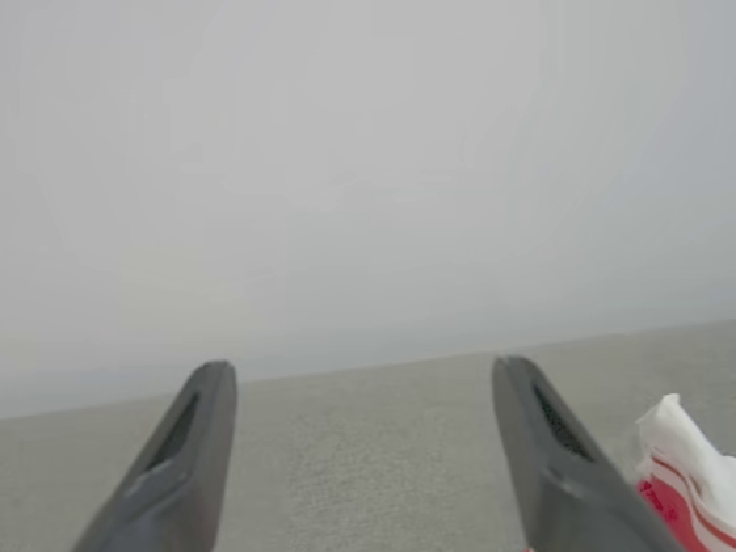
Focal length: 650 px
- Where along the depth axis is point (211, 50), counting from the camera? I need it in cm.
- Relative to the camera, point (211, 50) sits at a depth of 48.3 cm.
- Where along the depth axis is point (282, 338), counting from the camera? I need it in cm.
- Relative to the camera, point (282, 338) sits at a depth of 61.5 cm.
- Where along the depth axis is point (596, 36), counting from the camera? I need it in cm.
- Relative to the camera, point (596, 36) sits at a depth of 56.3 cm.
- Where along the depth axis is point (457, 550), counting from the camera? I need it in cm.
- Relative to the camera, point (457, 550) sits at a depth of 33.4 cm.
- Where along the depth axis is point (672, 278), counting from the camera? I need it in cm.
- Relative to the camera, point (672, 278) sits at a depth of 71.7 cm.
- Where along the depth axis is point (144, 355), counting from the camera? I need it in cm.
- Relative to the camera, point (144, 355) sits at a depth of 58.2 cm.
